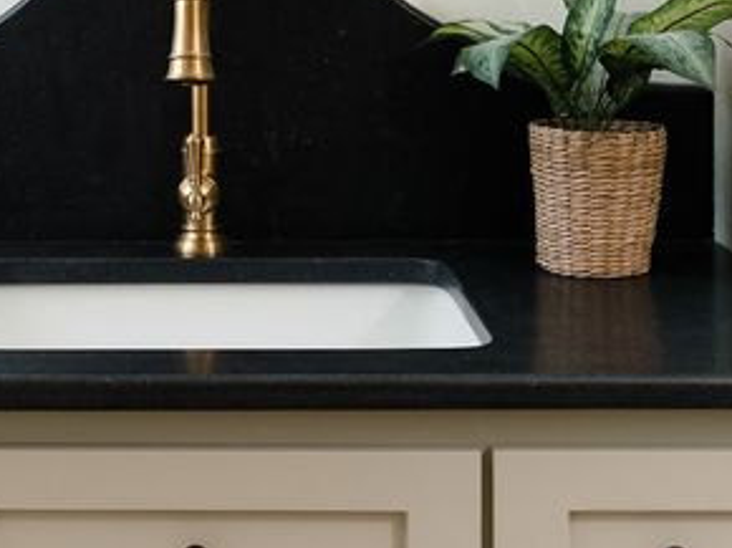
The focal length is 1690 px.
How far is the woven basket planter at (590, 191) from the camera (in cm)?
188.1
